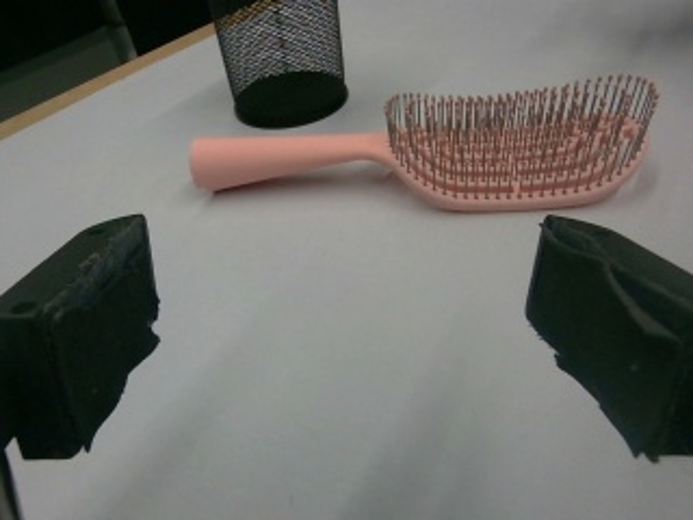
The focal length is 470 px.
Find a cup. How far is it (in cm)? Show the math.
Pixel: (278, 35)
Edge pixels: (227, 66), (341, 53)
Span in the image = √((341 - 227)² + (66 - 53)²) = 115 px
Physical span ≈ 7.6 cm
Distance from the camera = focal length × physical span / span in the image = 470 × 7.6 / 115 = 31.1 cm
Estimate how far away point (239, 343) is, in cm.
18.7
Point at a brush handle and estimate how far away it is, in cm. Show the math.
Pixel: (232, 161)
Edge pixels: (191, 165), (388, 156)
Span in the image = √((388 - 191)² + (165 - 156)²) = 197 px
Physical span ≈ 10.5 cm
Distance from the camera = focal length × physical span / span in the image = 470 × 10.5 / 197 = 25.1 cm
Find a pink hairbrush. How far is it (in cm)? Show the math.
Pixel: (540, 148)
Edge pixels: (194, 175), (647, 136)
Span in the image = √((647 - 194)² + (175 - 136)²) = 455 px
Physical span ≈ 22.0 cm
Distance from the camera = focal length × physical span / span in the image = 470 × 22.0 / 455 = 22.7 cm
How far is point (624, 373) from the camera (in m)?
0.073
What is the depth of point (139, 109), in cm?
37.8
